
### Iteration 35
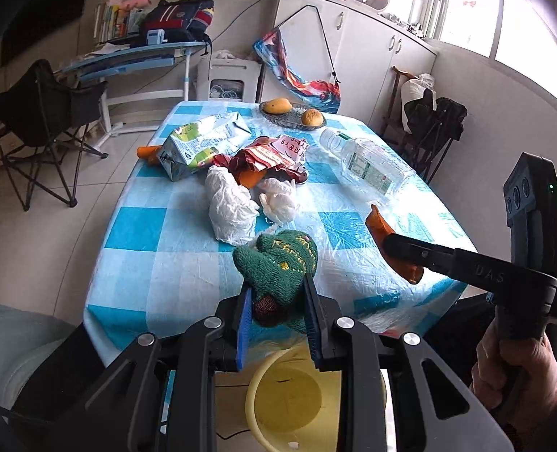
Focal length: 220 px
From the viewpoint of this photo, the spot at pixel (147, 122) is 1.235 m away.

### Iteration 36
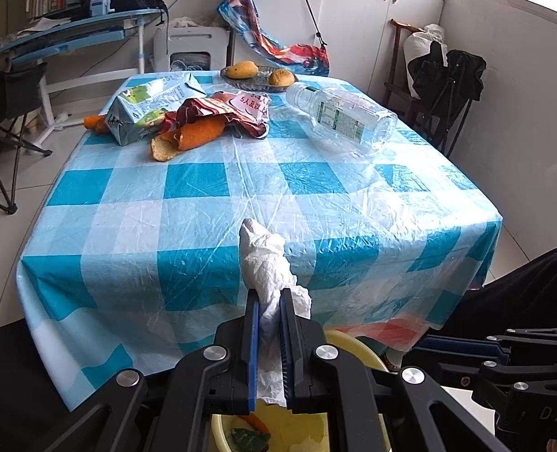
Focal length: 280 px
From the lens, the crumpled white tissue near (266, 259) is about 0.117 m away.
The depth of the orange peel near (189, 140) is 0.256 m.
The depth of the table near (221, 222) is 0.199 m.
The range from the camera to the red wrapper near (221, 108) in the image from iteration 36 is 0.251 m.
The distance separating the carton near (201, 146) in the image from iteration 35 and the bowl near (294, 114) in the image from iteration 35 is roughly 0.310 m.
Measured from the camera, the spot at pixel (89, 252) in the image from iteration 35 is 0.572 m away.
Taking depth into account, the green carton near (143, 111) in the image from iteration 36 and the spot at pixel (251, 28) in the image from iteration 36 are 1.106 m apart.
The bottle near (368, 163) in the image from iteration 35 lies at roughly 0.275 m from the camera.
